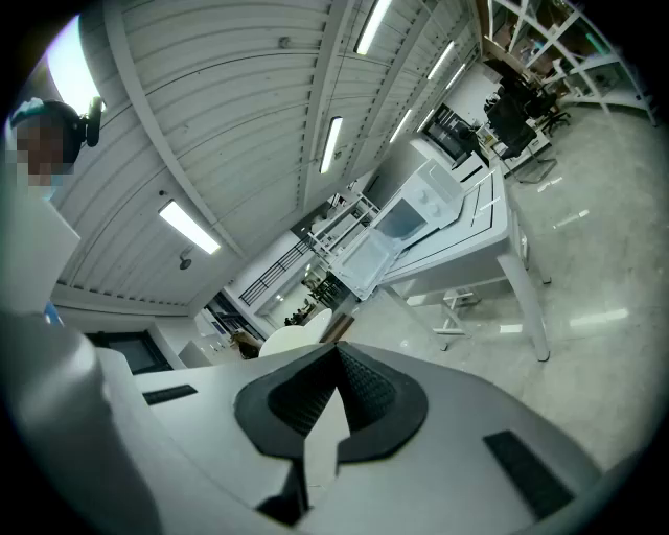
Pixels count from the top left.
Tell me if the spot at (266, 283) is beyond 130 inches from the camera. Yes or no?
Yes.
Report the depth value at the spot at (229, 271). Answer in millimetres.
3274 millimetres.
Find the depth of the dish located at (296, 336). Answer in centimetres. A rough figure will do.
It's 18 centimetres away.
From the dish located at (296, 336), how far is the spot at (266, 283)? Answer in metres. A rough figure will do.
Approximately 4.57 metres.
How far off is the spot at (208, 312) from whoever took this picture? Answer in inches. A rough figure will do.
I'd estimate 150 inches.
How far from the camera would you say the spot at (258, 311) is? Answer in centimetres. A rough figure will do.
Around 423 centimetres.
